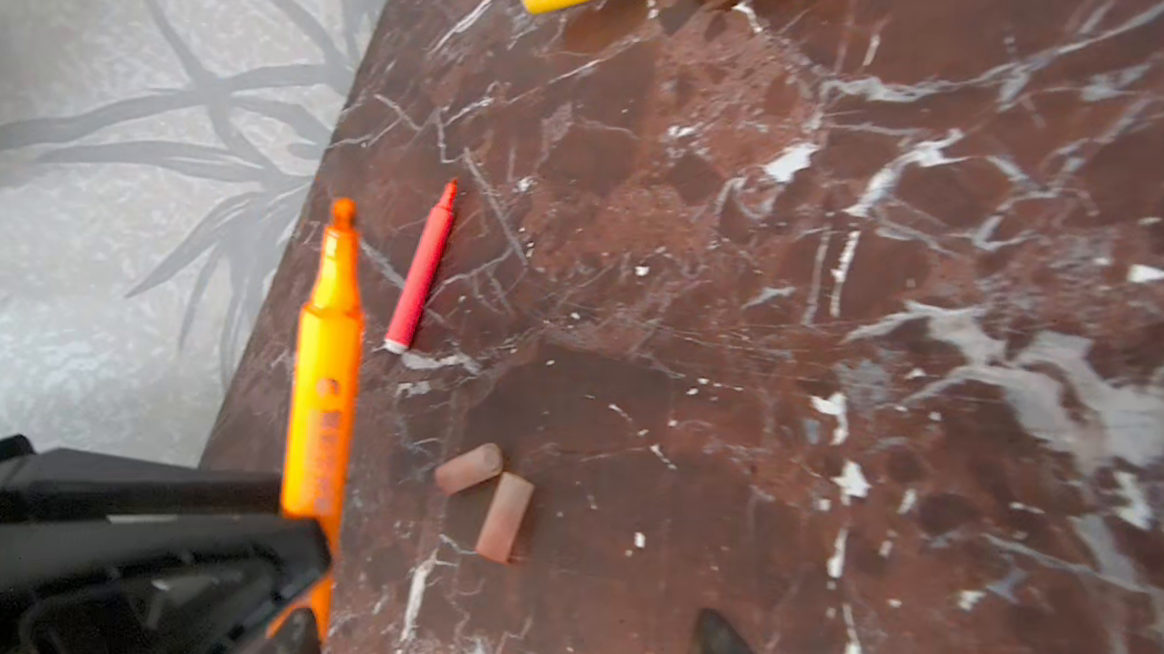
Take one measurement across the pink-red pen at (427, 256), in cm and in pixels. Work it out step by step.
True span: about 12.1 cm
Opposite edges: (393, 352), (454, 181)
Span in the image = sqrt((454 - 393)^2 + (352 - 181)^2) = 182 px
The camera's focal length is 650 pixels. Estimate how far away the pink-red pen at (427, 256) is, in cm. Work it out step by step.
Depth = focal length * true span / span in the image = 650 * 12.1 / 182 = 43.2 cm
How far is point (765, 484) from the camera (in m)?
0.230
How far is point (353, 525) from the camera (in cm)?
40.5
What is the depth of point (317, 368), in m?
0.160
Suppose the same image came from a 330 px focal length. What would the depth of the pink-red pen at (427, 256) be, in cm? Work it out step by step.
Depth = focal length * true span / span in the image = 330 * 12.1 / 182 = 21.9 cm
